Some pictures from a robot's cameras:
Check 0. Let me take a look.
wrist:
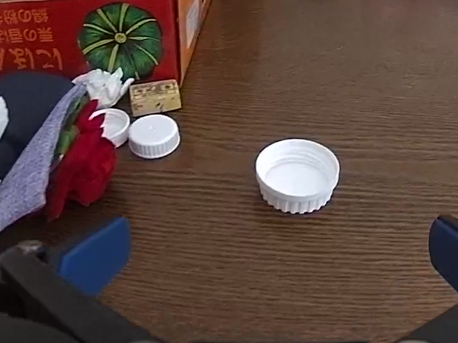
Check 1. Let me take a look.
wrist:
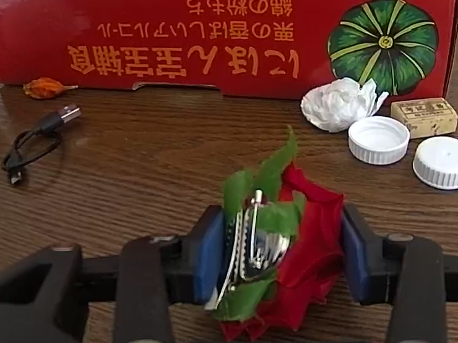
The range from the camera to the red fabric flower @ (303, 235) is 0.12 m.
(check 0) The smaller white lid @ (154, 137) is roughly 0.03 m across.
